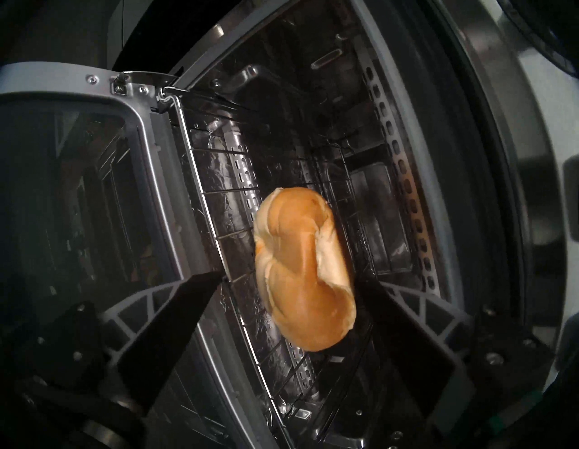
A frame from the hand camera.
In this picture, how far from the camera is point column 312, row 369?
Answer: 0.233 m
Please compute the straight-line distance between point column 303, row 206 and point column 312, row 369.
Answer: 0.208 m
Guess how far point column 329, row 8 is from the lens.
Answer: 0.105 m
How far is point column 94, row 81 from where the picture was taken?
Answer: 0.116 m
